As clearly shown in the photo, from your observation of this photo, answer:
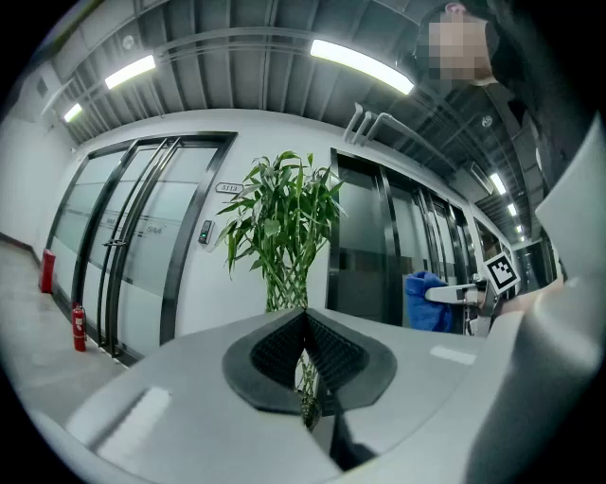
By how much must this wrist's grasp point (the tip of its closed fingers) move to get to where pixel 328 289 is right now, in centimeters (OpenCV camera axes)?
(18.5, 32.8, 92.2)

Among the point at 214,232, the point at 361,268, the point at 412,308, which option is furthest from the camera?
the point at 361,268

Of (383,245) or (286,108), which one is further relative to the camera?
(286,108)

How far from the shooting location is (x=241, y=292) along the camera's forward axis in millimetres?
927

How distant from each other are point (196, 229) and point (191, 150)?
1.11 metres

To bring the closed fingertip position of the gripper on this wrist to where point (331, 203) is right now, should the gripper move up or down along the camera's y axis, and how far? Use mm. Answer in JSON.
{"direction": "up", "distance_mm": 241}

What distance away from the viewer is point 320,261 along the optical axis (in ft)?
3.63

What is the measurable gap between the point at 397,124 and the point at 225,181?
2.12 metres

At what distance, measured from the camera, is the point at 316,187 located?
71.0 cm

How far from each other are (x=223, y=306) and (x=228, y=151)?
1.49m

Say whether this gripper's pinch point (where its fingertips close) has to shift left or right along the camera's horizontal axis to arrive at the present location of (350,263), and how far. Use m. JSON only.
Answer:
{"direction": "right", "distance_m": 0.419}

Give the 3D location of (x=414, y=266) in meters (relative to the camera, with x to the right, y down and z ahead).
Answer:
(1.282, 0.309, 1.383)

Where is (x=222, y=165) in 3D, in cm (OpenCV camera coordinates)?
(-79.3, -72.7, 121.5)

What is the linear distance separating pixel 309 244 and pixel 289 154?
481 millimetres

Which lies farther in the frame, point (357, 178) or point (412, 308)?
point (357, 178)

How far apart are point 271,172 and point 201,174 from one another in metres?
1.15

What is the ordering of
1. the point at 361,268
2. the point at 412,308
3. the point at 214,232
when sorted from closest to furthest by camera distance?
the point at 412,308 < the point at 214,232 < the point at 361,268

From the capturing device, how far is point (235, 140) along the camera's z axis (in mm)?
1353

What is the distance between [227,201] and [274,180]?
74.6 centimetres

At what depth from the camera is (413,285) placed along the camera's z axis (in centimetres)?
24.1

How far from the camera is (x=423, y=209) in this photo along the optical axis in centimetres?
164.7

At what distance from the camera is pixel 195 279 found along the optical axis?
885 mm

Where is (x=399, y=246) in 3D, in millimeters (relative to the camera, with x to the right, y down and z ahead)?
(967, 71, 1273)

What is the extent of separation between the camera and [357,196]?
149.3 cm

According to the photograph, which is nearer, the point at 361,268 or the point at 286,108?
the point at 361,268

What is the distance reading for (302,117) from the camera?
1.72m

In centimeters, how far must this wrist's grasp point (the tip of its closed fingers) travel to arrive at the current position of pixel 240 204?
62.2
